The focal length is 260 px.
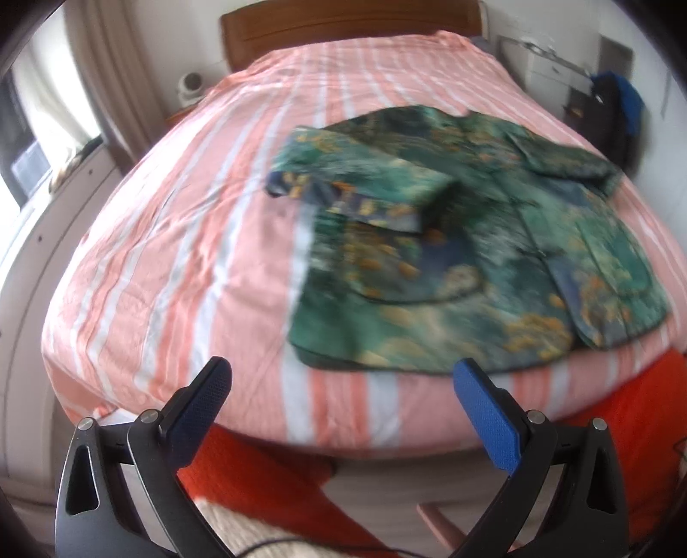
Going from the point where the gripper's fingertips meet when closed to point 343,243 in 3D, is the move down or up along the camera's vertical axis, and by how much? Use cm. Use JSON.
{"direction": "up", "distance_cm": 8.2}

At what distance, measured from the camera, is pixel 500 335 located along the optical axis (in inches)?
8.20

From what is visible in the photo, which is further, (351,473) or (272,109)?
(272,109)

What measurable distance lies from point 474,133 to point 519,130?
5.51 inches

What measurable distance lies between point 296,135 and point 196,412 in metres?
0.480

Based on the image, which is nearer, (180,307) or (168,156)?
(180,307)

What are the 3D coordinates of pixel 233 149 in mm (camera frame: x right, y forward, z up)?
(-257, 544, 328)

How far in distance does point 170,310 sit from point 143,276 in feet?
0.332

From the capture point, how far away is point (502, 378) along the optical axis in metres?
0.210

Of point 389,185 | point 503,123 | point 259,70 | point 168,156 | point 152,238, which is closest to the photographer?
point 389,185

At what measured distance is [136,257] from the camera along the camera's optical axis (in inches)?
14.12

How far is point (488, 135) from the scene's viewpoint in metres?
0.448

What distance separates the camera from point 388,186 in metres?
0.312

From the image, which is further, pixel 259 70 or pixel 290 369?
pixel 259 70

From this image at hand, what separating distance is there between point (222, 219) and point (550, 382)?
0.493 meters

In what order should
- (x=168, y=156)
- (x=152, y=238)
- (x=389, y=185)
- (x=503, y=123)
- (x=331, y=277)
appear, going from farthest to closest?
(x=168, y=156)
(x=503, y=123)
(x=152, y=238)
(x=389, y=185)
(x=331, y=277)

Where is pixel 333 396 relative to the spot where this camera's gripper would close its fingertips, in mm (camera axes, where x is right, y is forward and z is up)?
(-6, 93, -64)

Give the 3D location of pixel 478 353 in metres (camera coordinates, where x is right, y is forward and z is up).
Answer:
(0.120, 0.204, -0.058)

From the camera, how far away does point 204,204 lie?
0.427m

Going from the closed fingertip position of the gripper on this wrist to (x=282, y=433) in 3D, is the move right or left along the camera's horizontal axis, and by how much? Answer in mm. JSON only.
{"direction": "left", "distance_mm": 54}

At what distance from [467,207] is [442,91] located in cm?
79.0

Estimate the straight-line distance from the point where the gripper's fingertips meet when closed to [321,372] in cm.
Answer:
11.4

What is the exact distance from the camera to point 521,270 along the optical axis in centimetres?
24.0

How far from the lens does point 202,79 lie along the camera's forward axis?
1394mm

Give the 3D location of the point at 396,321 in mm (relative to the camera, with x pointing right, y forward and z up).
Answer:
(50, 233, -32)

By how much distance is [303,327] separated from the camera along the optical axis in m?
0.237

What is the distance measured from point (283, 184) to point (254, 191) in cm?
10.0
